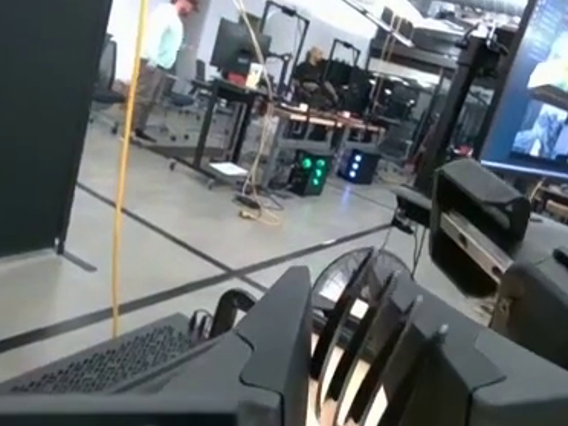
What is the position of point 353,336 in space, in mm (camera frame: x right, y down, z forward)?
(12, 22, 88)

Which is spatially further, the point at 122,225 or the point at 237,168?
the point at 237,168

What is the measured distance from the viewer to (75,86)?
7.846 feet

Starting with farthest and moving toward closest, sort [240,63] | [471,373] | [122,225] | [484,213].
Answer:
[240,63] → [122,225] → [484,213] → [471,373]

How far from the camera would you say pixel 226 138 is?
5306 mm

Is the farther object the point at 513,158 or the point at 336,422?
the point at 513,158

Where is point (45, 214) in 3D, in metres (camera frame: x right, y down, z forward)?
(-1.212, 0.007, 2.515)

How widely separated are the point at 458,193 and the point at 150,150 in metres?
5.356

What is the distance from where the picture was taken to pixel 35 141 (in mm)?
2304

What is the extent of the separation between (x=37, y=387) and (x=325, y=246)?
3400mm

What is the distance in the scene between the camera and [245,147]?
5.307m

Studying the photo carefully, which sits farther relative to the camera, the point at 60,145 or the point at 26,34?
the point at 60,145

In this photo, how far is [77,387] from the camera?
1.996 ft

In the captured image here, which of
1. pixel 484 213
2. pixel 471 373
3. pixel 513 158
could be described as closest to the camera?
pixel 471 373

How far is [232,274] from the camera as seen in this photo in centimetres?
299.7

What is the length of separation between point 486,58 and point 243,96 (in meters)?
3.774

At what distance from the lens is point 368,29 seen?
562.1 cm

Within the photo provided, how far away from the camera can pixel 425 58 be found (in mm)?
5553

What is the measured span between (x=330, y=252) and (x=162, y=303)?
67.00 inches

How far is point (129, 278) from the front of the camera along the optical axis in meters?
2.574

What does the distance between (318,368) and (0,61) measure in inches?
91.78

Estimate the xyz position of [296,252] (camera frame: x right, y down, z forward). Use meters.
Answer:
(0.095, 0.287, 3.624)

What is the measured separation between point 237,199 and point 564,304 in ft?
14.465
